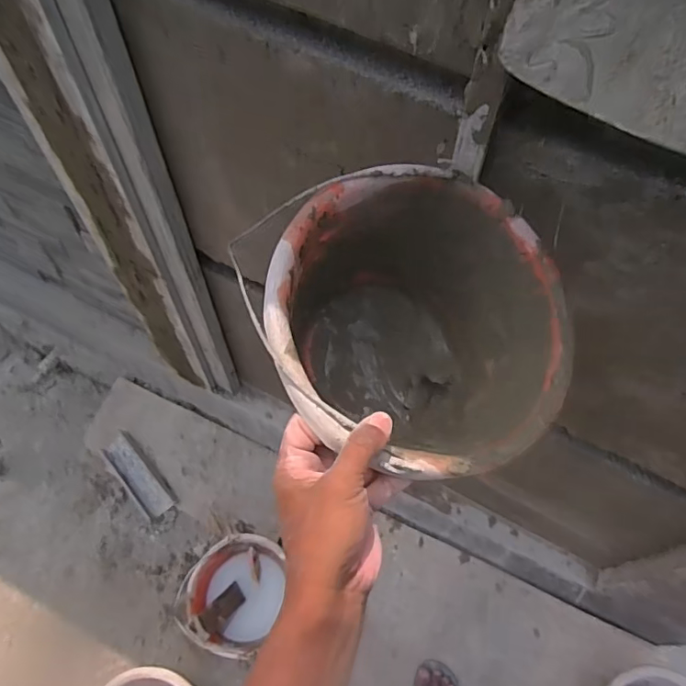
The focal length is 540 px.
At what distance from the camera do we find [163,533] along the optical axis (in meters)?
1.344

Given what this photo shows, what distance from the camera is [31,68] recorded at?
2.134ft

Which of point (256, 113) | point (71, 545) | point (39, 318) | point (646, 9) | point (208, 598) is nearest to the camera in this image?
point (646, 9)

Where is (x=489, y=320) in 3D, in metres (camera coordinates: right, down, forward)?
(0.138, -0.020, 0.497)

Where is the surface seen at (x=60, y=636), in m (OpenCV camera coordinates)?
(-0.638, 0.668, 1.220)

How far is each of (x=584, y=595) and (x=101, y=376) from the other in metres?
1.350

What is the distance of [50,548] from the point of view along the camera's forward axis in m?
1.337

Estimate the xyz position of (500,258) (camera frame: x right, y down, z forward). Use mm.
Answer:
(140, -74, 471)

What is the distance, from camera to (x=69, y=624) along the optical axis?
1.236 metres

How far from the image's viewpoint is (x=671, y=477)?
0.713 metres

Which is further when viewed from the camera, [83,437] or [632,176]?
[83,437]

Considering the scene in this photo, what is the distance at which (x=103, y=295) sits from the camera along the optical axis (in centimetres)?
128.9

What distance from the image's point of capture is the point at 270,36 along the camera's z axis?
0.515m

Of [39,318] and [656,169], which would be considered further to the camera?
[39,318]

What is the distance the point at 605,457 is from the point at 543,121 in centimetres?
52.5

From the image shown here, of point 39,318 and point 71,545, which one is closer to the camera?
point 71,545

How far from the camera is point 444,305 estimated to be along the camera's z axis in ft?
1.743

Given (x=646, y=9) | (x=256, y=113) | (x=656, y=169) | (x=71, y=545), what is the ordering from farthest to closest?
1. (x=71, y=545)
2. (x=256, y=113)
3. (x=656, y=169)
4. (x=646, y=9)

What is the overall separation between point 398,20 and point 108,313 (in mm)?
1117

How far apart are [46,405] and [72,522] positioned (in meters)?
0.343

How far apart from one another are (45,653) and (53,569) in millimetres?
183

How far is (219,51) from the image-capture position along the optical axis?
55.4 cm

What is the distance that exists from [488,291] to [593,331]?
0.165 m
